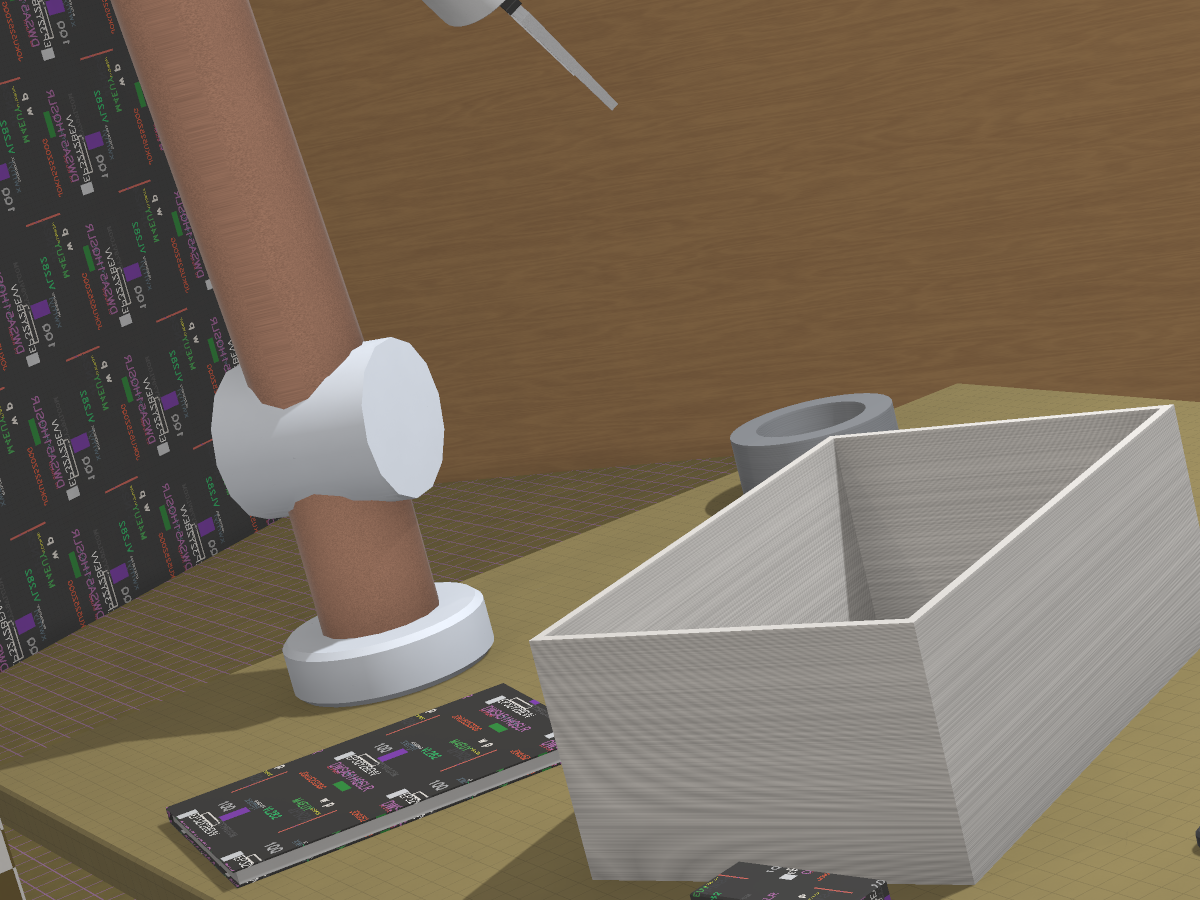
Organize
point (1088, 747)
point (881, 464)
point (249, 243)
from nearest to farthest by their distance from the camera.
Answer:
point (1088, 747), point (881, 464), point (249, 243)

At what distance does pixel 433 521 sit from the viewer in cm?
541.7

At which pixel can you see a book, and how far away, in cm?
[368, 784], 148.9 cm

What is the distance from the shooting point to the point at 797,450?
6.011ft

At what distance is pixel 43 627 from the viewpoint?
5.21 meters

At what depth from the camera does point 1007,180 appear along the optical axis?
484.3 centimetres

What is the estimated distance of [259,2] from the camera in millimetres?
5580

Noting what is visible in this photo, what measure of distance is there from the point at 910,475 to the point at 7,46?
4.05m

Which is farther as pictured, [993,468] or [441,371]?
[441,371]

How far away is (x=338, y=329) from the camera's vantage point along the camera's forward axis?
1643 millimetres

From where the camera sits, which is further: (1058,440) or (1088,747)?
(1058,440)

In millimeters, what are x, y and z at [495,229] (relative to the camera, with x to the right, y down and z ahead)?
(-204, -431, 5453)

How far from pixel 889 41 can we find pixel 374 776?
3549 millimetres

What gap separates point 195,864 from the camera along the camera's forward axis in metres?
1.46

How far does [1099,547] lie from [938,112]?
11.908 ft

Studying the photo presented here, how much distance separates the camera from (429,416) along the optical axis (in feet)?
5.56

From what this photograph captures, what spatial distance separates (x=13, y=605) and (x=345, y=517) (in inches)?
142.44

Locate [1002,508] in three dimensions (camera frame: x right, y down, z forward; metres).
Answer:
(0.211, 0.031, 1.465)
